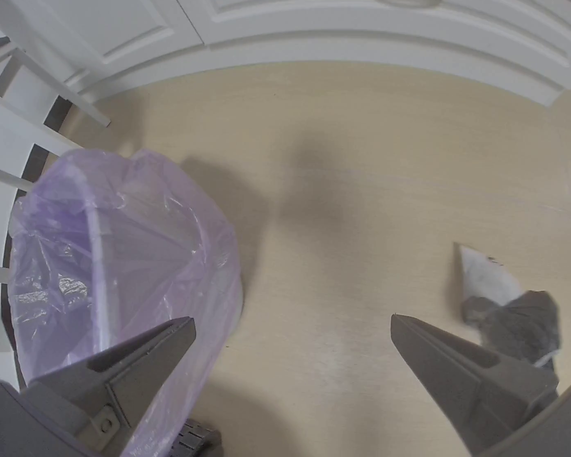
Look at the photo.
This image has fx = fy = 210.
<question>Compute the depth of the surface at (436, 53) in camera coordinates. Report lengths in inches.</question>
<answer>Somewhere near 10.4 in.</answer>
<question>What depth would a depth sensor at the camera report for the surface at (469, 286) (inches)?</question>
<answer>Its depth is about 8.7 in.</answer>
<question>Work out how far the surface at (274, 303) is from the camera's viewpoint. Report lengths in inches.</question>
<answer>Around 12.2 in.</answer>
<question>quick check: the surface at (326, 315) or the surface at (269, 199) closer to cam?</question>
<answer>The surface at (326, 315) is nearer.</answer>
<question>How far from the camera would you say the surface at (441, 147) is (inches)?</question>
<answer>I'd say 11.3 in.</answer>
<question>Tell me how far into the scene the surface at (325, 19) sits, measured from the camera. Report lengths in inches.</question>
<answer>About 10.4 in.</answer>
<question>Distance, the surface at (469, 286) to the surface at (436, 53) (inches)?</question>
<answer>About 15.9 in.</answer>
